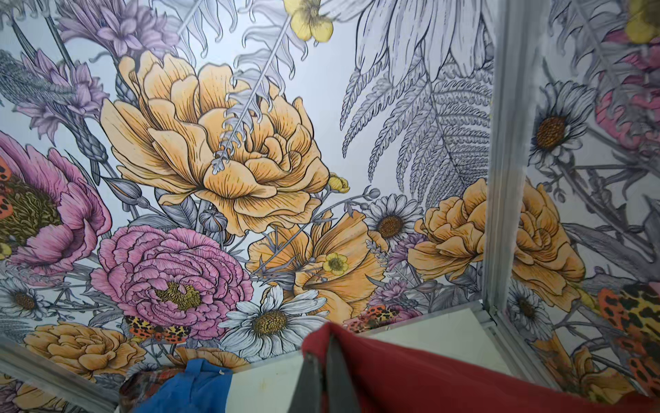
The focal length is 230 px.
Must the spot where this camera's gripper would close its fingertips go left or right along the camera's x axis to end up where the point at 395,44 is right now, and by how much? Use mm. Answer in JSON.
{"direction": "right", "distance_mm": 101}

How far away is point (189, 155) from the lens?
0.386 meters

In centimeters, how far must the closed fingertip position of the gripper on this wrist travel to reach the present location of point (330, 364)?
1.9

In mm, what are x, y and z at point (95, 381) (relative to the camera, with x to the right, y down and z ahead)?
(-709, 470, 713)

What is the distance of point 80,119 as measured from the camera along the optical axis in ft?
1.143

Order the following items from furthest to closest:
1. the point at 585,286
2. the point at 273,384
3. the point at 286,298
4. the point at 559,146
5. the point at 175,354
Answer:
the point at 175,354, the point at 273,384, the point at 286,298, the point at 585,286, the point at 559,146

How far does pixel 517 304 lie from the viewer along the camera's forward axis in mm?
522

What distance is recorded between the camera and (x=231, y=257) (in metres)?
0.500

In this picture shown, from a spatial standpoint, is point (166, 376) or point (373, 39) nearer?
point (373, 39)

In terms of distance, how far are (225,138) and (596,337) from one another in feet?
2.105

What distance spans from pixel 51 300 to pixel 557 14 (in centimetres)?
101.9

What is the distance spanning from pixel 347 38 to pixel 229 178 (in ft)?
0.905

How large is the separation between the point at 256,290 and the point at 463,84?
551 mm

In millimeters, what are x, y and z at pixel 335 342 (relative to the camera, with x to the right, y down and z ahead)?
(5, 44, 88)

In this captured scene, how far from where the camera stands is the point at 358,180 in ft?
1.392

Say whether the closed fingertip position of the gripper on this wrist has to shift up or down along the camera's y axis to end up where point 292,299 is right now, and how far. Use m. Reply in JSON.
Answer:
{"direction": "down", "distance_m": 0.137}

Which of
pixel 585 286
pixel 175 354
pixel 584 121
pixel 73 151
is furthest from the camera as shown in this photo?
pixel 175 354

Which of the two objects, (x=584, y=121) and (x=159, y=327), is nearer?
(x=584, y=121)

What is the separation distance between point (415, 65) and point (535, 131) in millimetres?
202

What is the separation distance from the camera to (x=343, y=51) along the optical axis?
0.324 m

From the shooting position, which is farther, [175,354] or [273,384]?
[175,354]

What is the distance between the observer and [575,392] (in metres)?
0.425

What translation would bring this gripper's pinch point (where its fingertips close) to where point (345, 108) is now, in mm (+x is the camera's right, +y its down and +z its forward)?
(36, -211, 267)

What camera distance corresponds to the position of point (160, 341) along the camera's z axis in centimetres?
63.2

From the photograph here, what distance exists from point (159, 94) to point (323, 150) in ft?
0.832

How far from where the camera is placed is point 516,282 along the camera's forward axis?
1.653 ft

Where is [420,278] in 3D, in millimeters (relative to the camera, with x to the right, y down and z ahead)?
(238, 139, 567)
